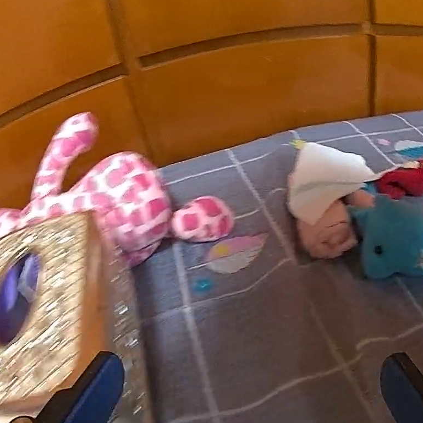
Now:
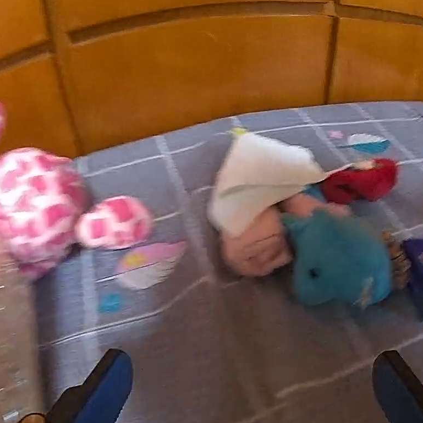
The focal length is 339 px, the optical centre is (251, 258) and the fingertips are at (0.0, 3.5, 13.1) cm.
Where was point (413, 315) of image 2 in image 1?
out of view
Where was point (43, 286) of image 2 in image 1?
[139, 273]
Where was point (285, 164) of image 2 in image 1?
[345, 167]
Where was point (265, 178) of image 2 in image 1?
[330, 177]
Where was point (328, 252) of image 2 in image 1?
[389, 232]
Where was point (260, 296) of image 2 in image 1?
[333, 274]
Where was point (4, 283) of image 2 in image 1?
[116, 261]
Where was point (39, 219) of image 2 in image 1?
[144, 210]
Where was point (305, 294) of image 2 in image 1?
[371, 269]
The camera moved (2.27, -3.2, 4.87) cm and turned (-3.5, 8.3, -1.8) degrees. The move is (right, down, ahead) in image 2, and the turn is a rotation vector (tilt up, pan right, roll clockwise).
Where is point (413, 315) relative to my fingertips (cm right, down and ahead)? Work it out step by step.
Same point in image 1: out of view, so can't triangulate
Depth by eye: about 24.7 cm
Right of the camera: about 13.0 cm
Down from the camera: about 4.6 cm
Offset = (right, down, depth) - fingertips = (13.0, 4.6, 24.7) - (0.0, 3.5, 13.1) = (13.0, 1.1, 11.6) cm
Between the fingers? no
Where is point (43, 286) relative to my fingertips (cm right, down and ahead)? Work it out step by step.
Same point in image 1: (139, 273)
Lens distortion: too large to triangulate
Depth by eye: about 25.8 cm
Right of the camera: about -18.4 cm
Down from the camera: about 2.5 cm
Offset = (right, down, depth) - fingertips = (-18.4, 2.5, 25.8) - (0.0, 3.5, 13.1) = (-18.4, -1.0, 12.7) cm
Between the fingers? no
